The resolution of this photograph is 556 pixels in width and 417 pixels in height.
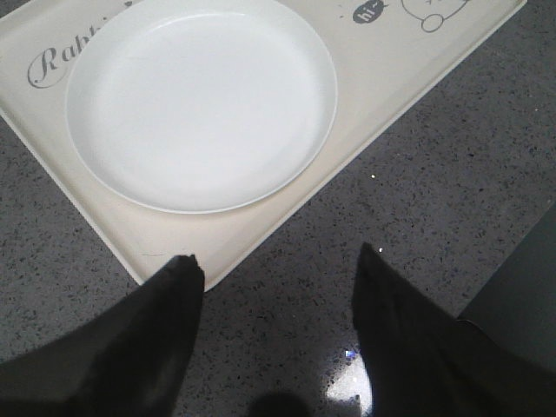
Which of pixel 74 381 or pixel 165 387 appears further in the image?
pixel 165 387

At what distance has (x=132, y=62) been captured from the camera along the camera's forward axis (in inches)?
12.66

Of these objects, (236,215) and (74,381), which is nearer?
(74,381)

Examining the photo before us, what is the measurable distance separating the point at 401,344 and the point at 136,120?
0.856 ft

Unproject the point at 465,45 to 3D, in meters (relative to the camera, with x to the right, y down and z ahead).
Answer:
(0.143, -0.110, 0.329)

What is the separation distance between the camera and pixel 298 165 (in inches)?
11.06

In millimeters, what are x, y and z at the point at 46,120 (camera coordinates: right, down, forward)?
(-165, -49, 305)

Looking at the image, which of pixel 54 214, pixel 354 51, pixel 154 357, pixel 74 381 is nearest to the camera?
pixel 74 381

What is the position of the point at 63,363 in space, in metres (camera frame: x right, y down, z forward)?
(-0.034, 0.028, 0.068)

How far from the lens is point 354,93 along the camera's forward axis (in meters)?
0.313

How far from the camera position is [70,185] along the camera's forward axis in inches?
11.06

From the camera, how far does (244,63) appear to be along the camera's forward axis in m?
0.321

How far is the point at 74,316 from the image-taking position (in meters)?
0.254

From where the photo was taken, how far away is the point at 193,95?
1.020ft

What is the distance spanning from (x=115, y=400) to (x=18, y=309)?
226 millimetres

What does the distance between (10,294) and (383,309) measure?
248 mm

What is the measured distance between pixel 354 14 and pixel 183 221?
21.2cm

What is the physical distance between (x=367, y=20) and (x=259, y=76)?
10.0 centimetres

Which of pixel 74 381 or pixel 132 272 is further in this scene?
pixel 132 272

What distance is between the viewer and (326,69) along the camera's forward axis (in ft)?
0.994

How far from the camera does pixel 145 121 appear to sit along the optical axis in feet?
0.991

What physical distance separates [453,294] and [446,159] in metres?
0.091

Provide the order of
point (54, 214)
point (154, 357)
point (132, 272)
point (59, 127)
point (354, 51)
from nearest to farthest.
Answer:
point (154, 357) → point (132, 272) → point (54, 214) → point (59, 127) → point (354, 51)
